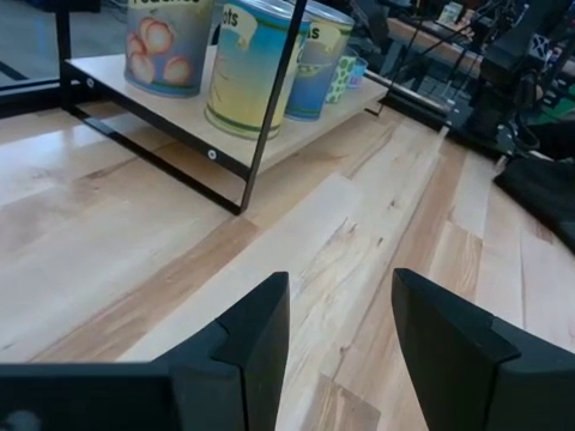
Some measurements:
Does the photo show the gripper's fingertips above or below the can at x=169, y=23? Below
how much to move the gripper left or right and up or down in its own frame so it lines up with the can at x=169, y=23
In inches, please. 4.6 in to the left / 3.8 in up
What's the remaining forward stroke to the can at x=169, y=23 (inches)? About 9.4 in
